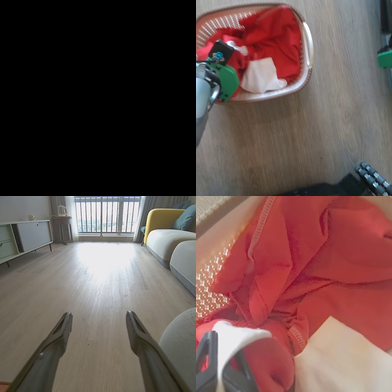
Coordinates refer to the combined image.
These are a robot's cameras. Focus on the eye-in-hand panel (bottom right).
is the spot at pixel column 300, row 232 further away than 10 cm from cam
Yes.
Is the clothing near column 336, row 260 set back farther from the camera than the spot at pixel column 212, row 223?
Yes.
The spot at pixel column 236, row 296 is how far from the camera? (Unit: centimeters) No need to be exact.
28 cm.
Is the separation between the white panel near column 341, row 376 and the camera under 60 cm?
Yes.
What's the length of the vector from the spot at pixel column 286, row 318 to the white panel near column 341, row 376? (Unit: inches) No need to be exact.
3 in.
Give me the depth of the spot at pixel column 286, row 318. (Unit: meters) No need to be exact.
0.28 m.
